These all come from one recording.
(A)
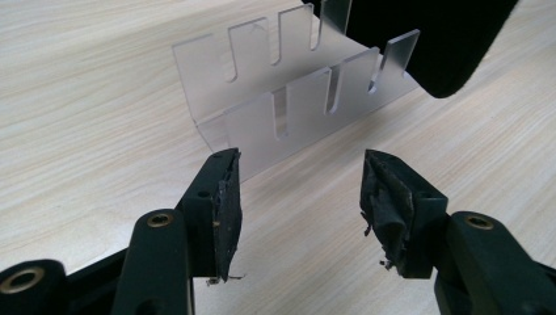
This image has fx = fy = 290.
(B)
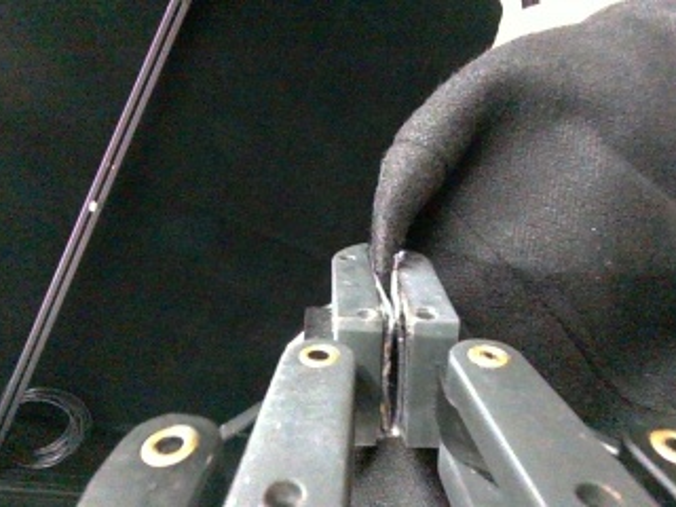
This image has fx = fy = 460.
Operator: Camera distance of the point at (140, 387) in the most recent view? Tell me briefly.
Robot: Depth: 130.3cm.
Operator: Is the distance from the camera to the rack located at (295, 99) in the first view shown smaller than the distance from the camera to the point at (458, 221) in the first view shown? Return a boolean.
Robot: false
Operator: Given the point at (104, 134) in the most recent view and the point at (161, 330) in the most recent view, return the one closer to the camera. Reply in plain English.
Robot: Going with the point at (104, 134) in the most recent view.
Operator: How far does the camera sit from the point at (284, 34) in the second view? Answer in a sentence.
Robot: It's 110.9cm away.
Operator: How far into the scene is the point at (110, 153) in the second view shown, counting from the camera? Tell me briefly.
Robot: 103.2cm, roughly.
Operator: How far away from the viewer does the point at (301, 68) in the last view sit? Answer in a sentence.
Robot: The point at (301, 68) in the last view sits about 115.0cm away.
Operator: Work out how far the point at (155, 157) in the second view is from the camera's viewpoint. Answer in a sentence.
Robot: The camera is 110.3cm from the point at (155, 157) in the second view.
